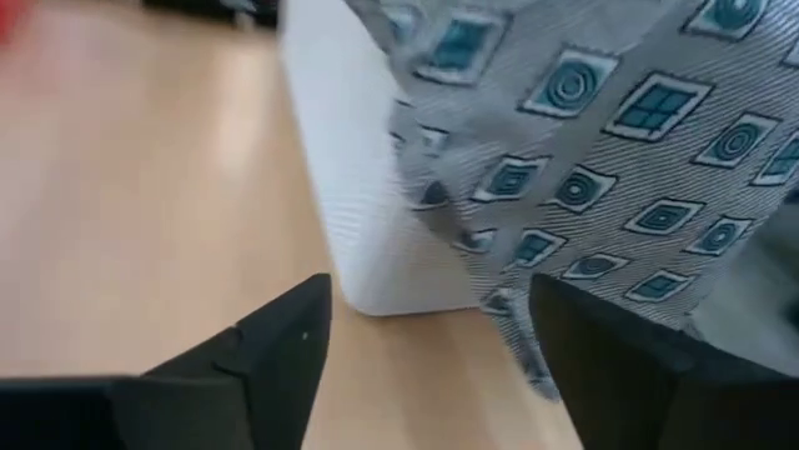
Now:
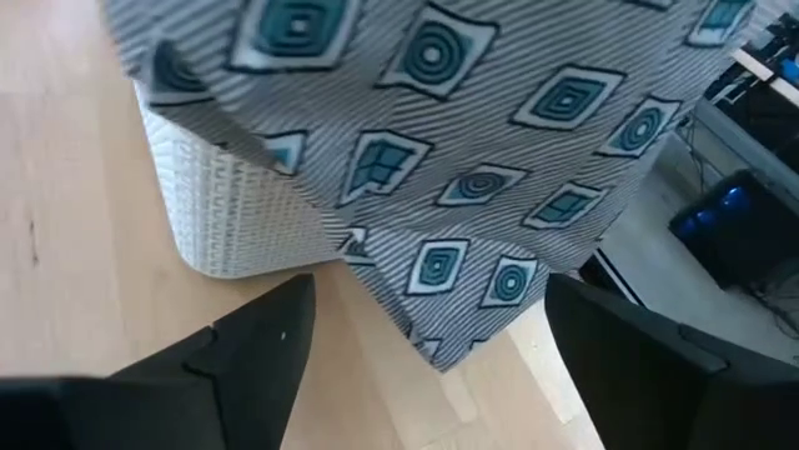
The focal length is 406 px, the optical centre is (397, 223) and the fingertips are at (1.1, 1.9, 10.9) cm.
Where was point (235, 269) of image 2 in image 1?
[381, 309]
